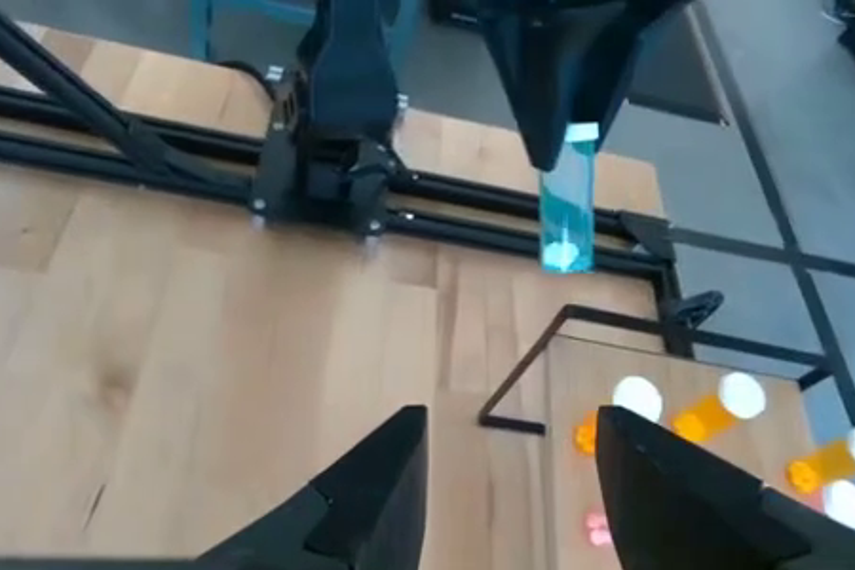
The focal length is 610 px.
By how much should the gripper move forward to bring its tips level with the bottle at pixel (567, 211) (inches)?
About 6.7 in.
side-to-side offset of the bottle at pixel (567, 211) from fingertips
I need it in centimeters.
Right: 4.3 cm.
